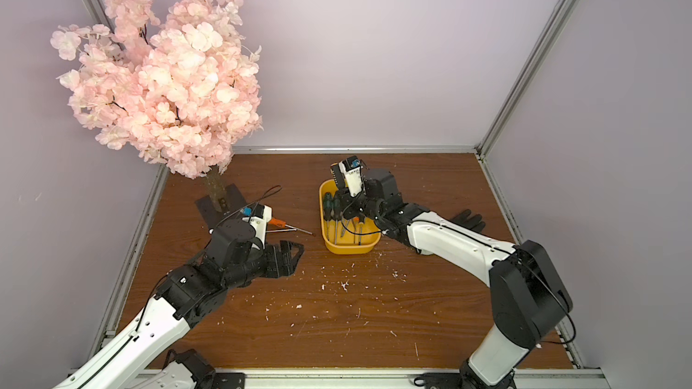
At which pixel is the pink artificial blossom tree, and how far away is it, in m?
(178, 89), 0.591 m
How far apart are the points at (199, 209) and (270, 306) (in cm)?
39.1
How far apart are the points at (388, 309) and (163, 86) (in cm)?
73.7
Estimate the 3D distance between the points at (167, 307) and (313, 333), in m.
0.455
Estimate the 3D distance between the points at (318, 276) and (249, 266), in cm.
36.6
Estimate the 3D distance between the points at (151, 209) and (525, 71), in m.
1.243
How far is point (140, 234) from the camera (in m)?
1.073
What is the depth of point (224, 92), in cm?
60.9
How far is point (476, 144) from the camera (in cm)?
126.8
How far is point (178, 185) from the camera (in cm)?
115.0
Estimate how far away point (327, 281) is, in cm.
91.7
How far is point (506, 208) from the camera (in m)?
1.122
